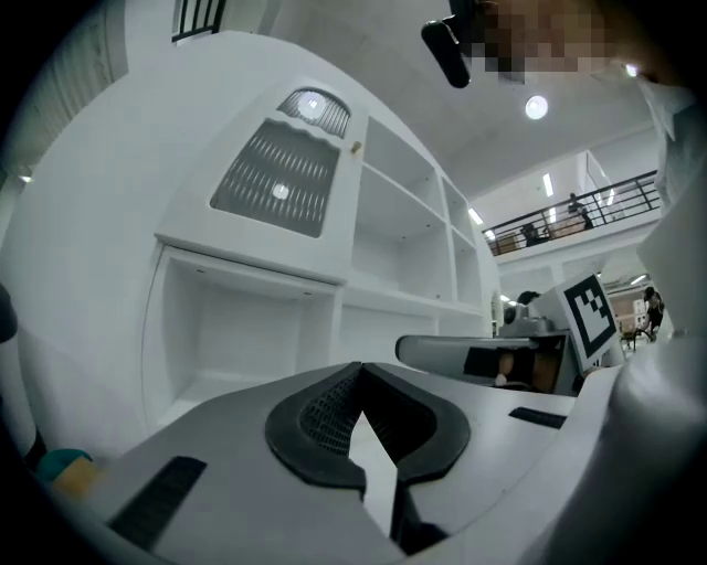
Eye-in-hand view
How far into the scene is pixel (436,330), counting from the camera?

810 millimetres.

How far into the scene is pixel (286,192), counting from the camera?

250 millimetres.

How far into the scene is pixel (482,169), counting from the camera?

2695 millimetres.

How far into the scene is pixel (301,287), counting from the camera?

253 millimetres.

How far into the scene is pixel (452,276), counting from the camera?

519 millimetres.

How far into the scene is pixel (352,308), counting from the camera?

564 millimetres.

